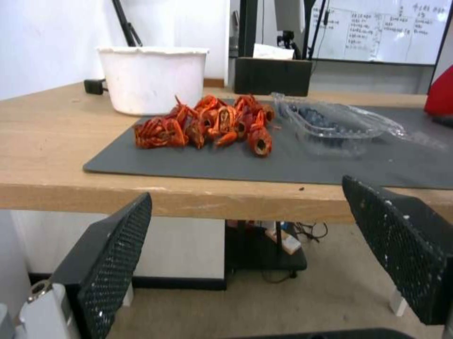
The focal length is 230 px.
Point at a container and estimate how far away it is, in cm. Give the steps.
Position in the image: (145, 76)
Opposite edges: (105, 80), (203, 81)
Span in the image = sqrt((203 - 105)^2 + (81 - 80)^2) = 98 px
Real span ≈ 18.6 cm
Depth = focal length * real span / span in the image = 230 * 18.6 / 98 = 43.7 cm
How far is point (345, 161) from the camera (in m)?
0.290
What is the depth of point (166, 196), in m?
0.224
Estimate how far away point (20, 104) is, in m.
0.486
